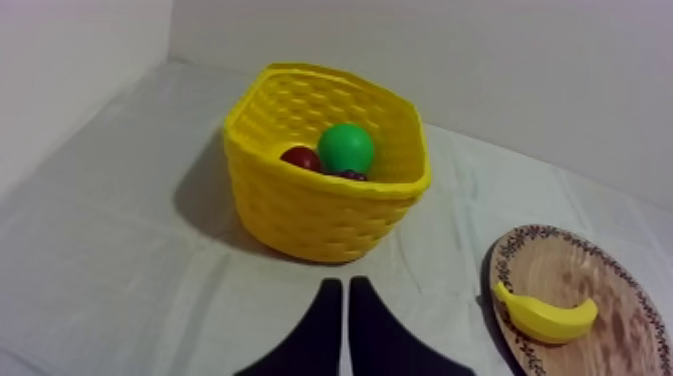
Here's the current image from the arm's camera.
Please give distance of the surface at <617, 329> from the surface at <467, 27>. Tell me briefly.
~50.2 centimeters
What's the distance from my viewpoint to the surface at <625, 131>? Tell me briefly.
Maybe 62.4 centimeters.
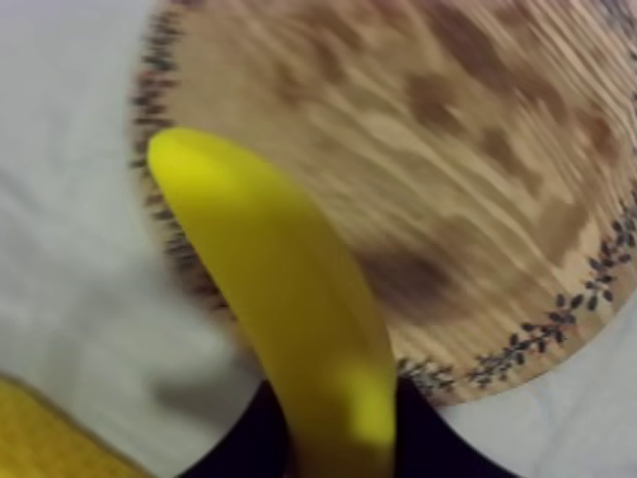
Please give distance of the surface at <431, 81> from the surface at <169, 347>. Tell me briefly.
~24.1 centimeters
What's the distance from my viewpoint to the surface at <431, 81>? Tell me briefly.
Maybe 26.8 centimeters.
